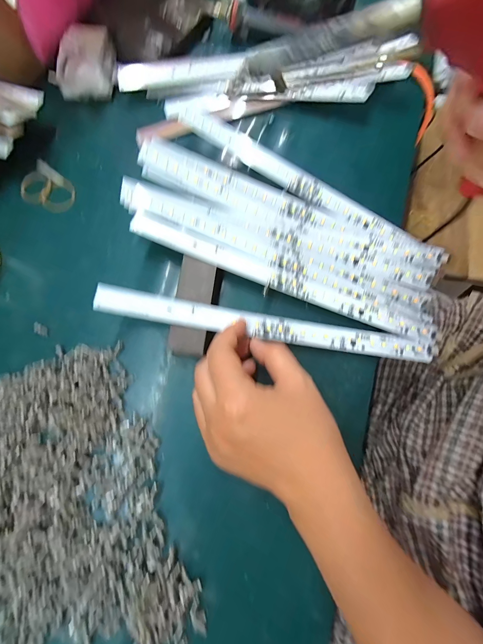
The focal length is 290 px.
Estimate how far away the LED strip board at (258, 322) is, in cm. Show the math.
Endpoints: (93, 297), (432, 357)
Actual span ≈ 29.1 cm
Span in pixels = √((432 - 93)² + (357 - 297)²) = 344 px
Distance = focal length × actual span / span in pixels = 290 × 29.1 / 344 = 24.5 cm
